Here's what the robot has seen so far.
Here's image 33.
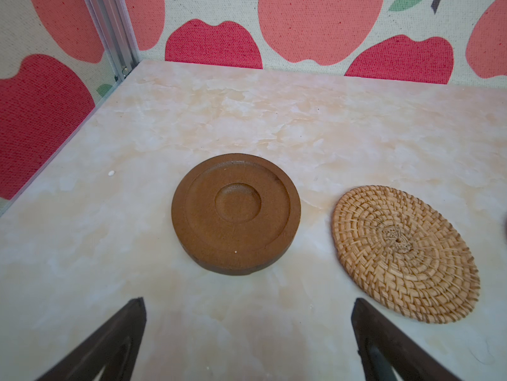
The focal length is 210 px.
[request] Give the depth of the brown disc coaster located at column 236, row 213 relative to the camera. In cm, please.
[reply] about 18.1 cm
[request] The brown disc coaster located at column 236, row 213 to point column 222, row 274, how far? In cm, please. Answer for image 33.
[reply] about 4.7 cm
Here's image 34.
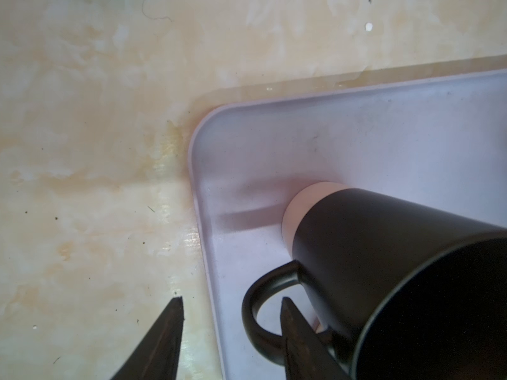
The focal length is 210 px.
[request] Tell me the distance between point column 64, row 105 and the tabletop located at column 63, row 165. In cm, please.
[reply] about 3.8 cm
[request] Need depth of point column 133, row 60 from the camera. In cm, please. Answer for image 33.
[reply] about 39.0 cm
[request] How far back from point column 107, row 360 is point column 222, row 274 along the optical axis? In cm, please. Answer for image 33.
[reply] about 8.5 cm
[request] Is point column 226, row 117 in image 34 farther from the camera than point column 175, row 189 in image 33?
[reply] no
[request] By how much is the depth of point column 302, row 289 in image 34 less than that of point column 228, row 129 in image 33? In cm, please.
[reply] 5.6 cm
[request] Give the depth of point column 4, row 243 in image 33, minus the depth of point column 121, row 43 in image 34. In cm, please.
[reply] 3.6 cm
